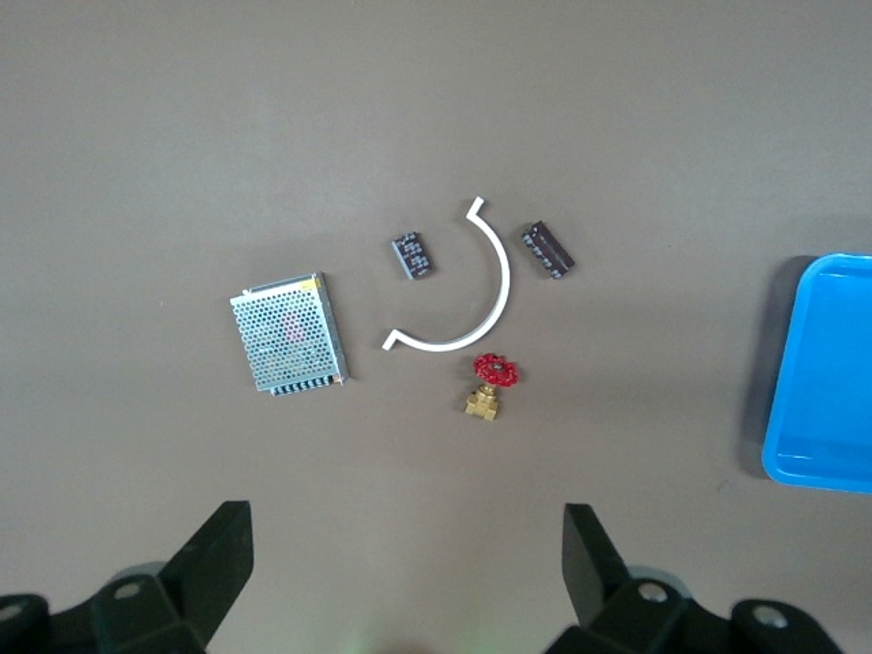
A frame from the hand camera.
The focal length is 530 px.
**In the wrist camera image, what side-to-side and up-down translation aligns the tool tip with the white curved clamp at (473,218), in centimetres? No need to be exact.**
5 centimetres right and 15 centimetres up, then it's aligned.

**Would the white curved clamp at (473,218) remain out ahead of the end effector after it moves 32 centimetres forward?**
yep

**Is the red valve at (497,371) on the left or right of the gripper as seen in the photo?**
Right, judging by the image.

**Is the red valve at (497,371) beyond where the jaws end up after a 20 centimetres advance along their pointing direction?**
yep

